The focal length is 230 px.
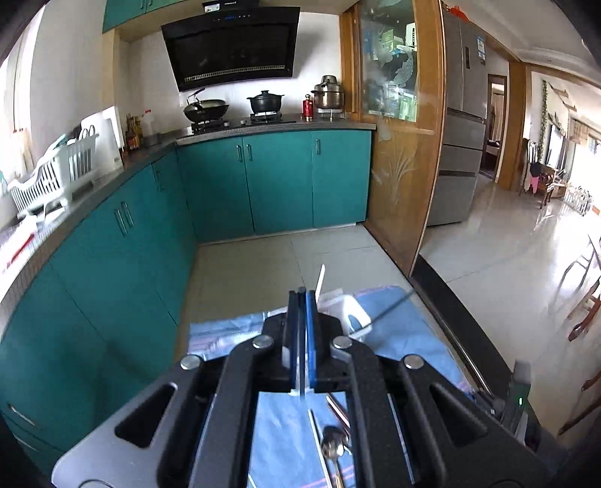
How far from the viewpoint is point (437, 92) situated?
758mm

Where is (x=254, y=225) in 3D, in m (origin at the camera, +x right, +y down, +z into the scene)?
(-0.321, -0.092, 1.597)

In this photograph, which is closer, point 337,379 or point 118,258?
point 337,379

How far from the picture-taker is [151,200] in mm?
870

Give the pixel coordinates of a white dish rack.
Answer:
(56, 176)

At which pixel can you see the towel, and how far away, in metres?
[397, 330], 0.451 metres

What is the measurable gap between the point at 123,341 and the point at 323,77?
2.004 meters

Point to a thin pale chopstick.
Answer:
[318, 442]

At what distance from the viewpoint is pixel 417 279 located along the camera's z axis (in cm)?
125.4

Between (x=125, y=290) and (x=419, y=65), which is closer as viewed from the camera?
(x=125, y=290)

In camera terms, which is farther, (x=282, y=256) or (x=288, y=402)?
(x=282, y=256)

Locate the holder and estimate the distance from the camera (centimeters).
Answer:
(351, 311), 34.5 centimeters

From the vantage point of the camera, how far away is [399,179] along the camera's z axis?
1257mm

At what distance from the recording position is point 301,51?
1.415m

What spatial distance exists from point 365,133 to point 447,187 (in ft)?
2.606

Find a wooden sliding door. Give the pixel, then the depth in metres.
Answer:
(397, 149), 1.210 metres

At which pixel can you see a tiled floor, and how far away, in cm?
[488,255], 140.6 cm

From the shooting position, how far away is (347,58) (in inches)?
56.40

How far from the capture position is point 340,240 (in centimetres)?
163.7

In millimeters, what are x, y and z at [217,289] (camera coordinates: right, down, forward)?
(-476, 291, 1244)

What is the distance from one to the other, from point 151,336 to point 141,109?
1718 millimetres

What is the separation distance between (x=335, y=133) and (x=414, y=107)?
0.541 metres

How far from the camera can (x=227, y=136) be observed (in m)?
1.221
